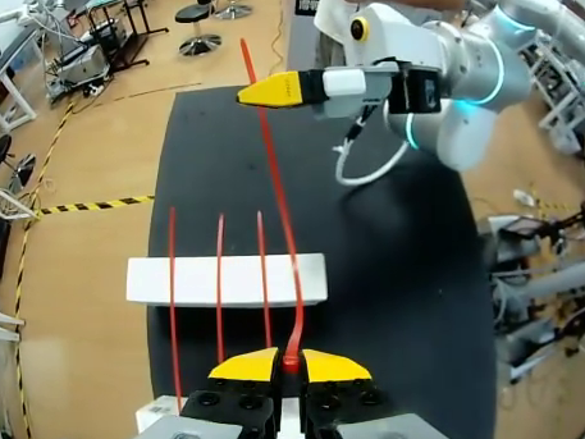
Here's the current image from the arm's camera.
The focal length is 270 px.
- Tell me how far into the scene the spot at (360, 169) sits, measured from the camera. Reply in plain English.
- Roughly 21.5 inches from the viewpoint.
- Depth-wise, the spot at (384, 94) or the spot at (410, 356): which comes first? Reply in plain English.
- The nearer one is the spot at (384, 94).
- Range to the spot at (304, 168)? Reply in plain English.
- Its depth is about 21.2 inches.
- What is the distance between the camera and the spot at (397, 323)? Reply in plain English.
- I'd say 17.0 inches.
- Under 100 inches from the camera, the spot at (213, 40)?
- Yes
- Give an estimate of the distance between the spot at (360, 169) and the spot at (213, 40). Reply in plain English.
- Best guess: 82.4 inches.
